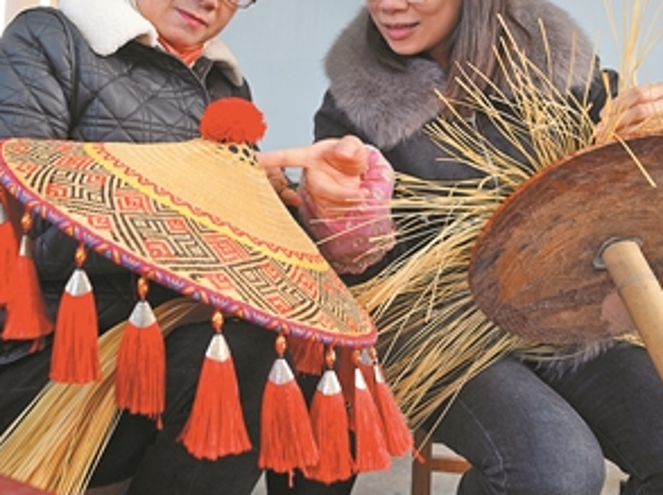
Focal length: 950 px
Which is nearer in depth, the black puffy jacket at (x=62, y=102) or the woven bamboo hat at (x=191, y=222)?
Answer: The woven bamboo hat
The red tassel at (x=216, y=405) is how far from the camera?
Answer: Approx. 85.0cm
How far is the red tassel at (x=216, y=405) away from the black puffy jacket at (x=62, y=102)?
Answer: Approx. 55.3cm
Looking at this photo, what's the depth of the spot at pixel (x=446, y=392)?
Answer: Approx. 122.3cm
